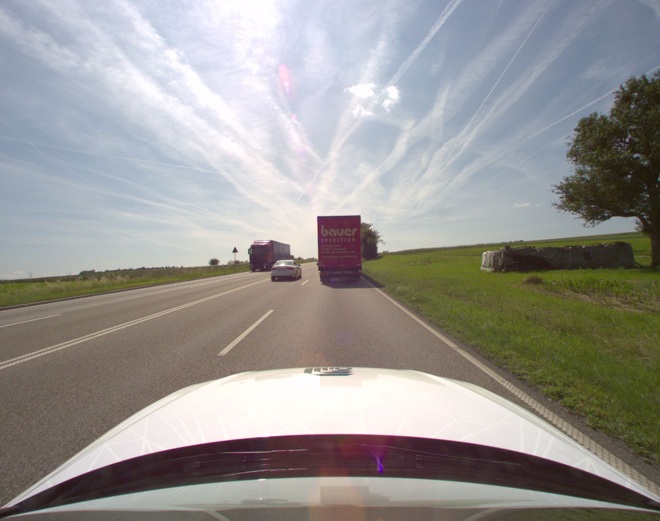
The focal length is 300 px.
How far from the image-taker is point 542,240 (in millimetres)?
70601

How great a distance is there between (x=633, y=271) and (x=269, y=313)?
20.9 meters

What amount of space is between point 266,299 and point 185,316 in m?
3.20

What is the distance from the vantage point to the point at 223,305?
9780 millimetres

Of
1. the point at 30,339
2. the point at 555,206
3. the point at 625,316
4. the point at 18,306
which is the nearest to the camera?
the point at 30,339

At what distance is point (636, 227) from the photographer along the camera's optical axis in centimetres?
1949

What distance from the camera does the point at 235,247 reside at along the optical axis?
37667 millimetres

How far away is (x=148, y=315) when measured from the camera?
27.0 ft

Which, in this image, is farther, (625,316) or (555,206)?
(555,206)

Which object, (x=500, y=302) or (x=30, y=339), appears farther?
(x=500, y=302)

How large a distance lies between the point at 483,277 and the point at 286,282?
38.5ft

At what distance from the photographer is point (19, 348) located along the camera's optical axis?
17.4 feet

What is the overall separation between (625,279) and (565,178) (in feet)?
26.9

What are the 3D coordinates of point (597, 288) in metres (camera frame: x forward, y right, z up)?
(11.77, 10.39, -1.09)

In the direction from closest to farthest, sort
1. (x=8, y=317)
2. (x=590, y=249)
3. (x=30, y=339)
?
1. (x=30, y=339)
2. (x=8, y=317)
3. (x=590, y=249)

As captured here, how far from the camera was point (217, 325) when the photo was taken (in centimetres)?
674

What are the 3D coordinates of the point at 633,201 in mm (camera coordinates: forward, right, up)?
(18853, 18905, 3669)

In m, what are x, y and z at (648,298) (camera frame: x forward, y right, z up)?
(10.50, 10.99, -1.27)

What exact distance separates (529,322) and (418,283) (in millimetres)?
9176

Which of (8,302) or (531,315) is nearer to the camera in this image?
(531,315)

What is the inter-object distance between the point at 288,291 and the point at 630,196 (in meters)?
24.1

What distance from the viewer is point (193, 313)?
830cm

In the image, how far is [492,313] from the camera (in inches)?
295
